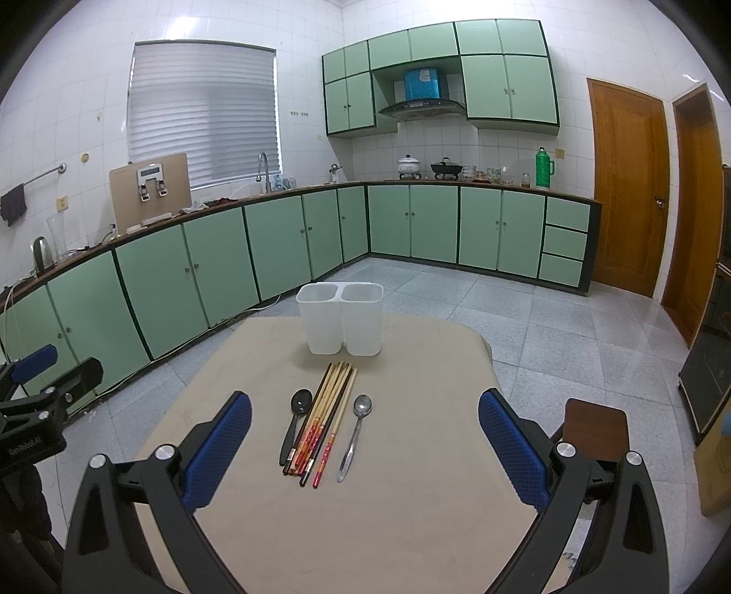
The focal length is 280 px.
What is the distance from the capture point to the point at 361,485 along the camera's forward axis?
0.29 meters

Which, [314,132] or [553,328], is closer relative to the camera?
[553,328]

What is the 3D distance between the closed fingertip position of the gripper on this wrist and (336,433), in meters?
0.27

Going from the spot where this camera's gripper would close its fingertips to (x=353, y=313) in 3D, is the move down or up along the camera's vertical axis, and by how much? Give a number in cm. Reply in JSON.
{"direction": "up", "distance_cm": 3.3}

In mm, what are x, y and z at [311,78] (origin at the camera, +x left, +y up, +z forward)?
(583, 2486, 2181)

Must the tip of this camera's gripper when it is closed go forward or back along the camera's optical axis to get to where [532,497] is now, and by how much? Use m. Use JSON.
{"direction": "back", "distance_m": 0.069}

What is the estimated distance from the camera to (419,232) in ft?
8.05

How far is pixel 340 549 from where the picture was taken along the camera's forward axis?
0.21 metres

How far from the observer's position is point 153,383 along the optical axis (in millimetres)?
1167

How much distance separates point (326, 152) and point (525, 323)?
258.1cm

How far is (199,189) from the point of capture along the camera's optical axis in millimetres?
1726

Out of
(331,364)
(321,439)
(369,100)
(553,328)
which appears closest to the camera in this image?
(321,439)

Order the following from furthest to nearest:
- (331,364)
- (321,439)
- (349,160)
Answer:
(349,160)
(331,364)
(321,439)

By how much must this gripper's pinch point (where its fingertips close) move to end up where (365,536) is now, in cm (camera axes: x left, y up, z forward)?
(0.1, -20.1, 9.7)

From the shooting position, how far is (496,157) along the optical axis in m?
2.17

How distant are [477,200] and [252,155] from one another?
6.343 feet

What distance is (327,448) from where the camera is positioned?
33.6 cm

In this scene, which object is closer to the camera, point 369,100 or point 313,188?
point 313,188

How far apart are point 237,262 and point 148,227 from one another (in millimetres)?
642

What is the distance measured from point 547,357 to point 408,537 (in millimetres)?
1331

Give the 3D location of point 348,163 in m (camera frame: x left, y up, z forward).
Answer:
(0.211, 1.768, 3.020)

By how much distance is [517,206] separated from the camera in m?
1.83

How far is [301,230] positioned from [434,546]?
206.0 cm

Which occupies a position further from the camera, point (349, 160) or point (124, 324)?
point (349, 160)

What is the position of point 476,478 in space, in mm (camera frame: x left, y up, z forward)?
(-134, -202, 277)

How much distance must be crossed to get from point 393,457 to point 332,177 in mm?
3009

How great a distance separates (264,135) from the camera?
80.11 inches
